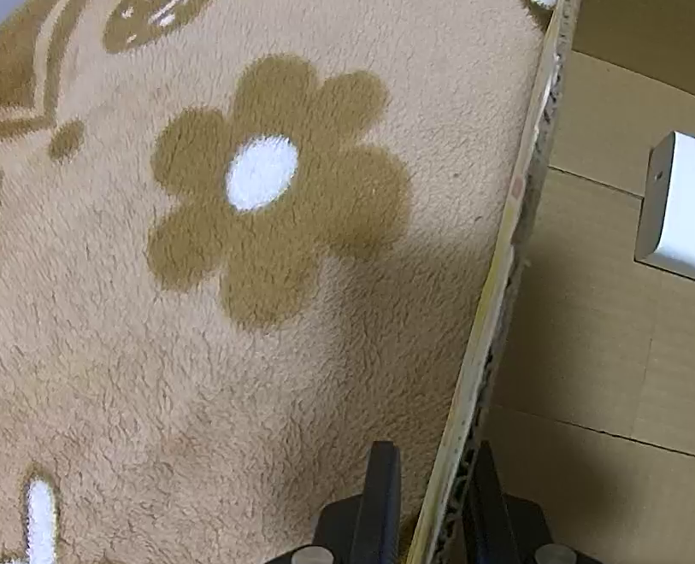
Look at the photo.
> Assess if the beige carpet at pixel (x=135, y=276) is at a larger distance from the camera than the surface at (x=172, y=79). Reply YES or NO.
NO
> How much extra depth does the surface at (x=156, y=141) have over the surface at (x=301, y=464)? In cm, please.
5.0
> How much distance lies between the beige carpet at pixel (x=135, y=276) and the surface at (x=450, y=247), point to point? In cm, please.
12.9
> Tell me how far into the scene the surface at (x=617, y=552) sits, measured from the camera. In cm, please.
15.6
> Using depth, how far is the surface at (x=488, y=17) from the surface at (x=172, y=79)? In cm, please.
15.6
